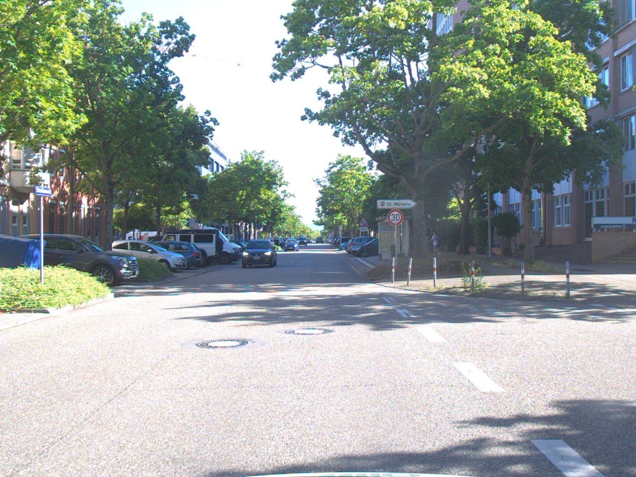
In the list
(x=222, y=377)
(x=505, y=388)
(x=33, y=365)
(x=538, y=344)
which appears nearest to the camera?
(x=505, y=388)

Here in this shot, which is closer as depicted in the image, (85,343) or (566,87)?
(85,343)

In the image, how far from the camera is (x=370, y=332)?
10009 mm

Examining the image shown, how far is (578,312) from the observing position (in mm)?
12644

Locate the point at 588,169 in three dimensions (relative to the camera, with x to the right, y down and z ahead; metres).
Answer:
(10.76, -2.64, 25.27)

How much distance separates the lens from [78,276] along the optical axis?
17.3 metres

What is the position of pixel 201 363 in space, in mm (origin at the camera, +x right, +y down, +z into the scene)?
(-1420, 1446, 7867)

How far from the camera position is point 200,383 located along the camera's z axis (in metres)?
6.77

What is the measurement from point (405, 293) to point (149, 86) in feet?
38.1

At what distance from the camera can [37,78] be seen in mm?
17950

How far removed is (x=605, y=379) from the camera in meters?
6.65

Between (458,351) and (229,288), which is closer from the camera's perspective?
(458,351)

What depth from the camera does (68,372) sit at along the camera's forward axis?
7.59 m

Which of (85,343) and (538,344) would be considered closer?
(538,344)

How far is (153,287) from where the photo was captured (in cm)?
2178

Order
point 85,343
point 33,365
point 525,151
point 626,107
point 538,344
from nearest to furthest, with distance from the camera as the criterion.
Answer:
point 33,365
point 538,344
point 85,343
point 525,151
point 626,107

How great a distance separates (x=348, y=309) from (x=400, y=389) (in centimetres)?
712

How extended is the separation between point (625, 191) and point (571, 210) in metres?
7.43

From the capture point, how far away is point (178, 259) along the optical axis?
31076mm

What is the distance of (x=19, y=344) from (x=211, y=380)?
4.50 meters

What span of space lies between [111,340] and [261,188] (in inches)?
2386

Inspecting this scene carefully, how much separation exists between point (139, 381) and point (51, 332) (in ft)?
16.5

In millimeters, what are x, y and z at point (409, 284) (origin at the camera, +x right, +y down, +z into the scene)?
(2916, 1383, 20472)
